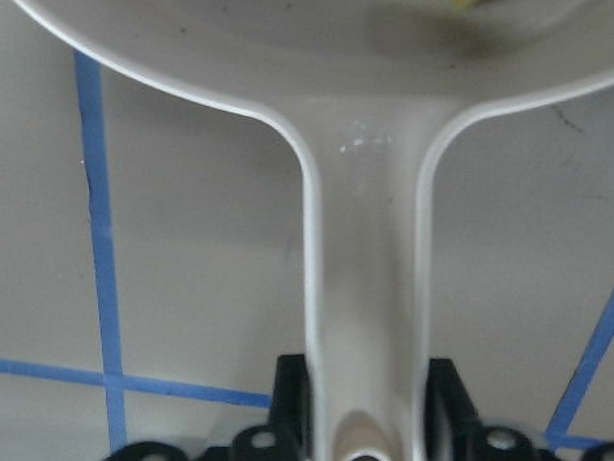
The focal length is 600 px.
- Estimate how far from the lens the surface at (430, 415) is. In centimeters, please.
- 13.8 cm.
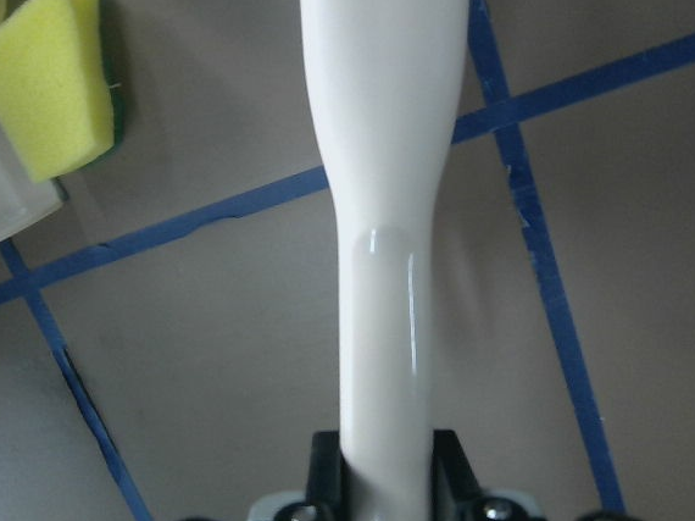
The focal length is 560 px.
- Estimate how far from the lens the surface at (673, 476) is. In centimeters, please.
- 25.0 cm.
